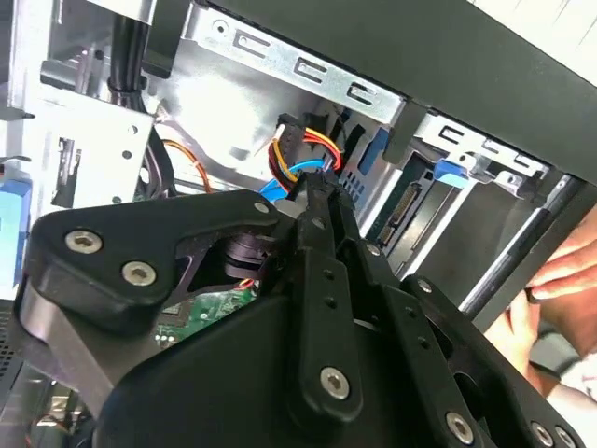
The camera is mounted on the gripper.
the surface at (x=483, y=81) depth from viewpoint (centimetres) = 14
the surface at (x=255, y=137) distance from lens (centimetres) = 31
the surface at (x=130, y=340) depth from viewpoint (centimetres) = 7
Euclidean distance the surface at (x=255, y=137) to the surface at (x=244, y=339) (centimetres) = 26
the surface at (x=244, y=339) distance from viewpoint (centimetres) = 7
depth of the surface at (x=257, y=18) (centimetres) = 11
